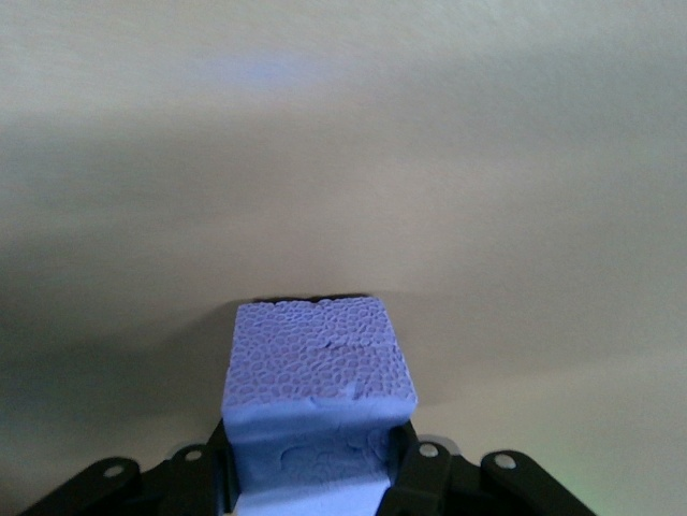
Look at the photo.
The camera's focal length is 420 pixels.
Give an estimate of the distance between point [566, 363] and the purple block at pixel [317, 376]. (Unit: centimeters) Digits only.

14.6

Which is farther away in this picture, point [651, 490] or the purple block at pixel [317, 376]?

point [651, 490]

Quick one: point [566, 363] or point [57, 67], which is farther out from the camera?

point [566, 363]

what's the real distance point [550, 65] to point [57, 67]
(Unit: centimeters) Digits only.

16.4

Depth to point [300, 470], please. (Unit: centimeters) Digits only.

12.5

